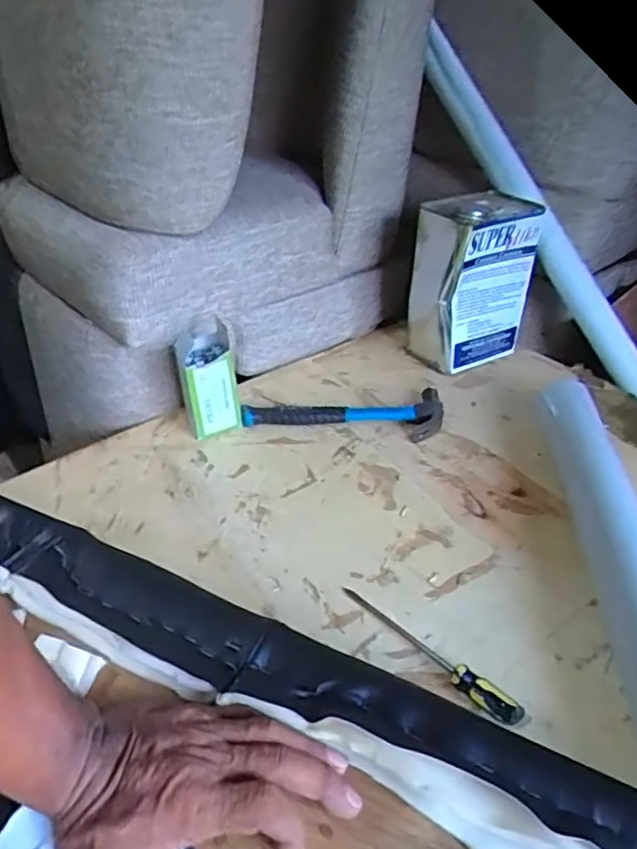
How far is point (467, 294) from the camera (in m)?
0.848
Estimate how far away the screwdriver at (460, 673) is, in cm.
53.8
